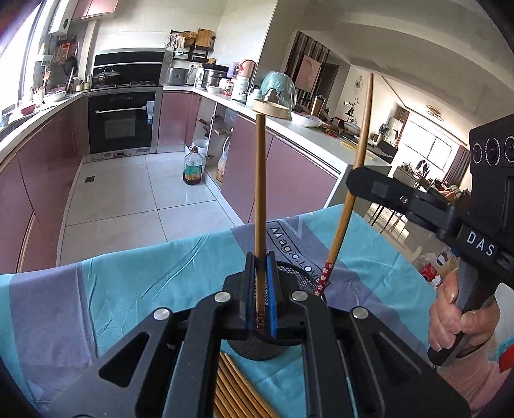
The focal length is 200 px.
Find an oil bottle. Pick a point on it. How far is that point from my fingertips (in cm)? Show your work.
Where the fingertips would meet: at (258, 258), depth ≈ 13.1 cm
Oil bottle: at (193, 169), depth ≈ 169.6 cm
Ahead = object depth − fingertip depth = 169.6 − 13.1 = 156.5 cm
Right of the fingertips ≈ -59.2 cm
Down from the fingertips ≈ -37.8 cm
Total distance = √(ahead² + right² + down²) = √(156.5² + (-59.2)² + (-37.8)²) = 171.5 cm
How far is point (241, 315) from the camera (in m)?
0.07
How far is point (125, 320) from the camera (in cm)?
18.2
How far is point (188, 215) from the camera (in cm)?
145.8
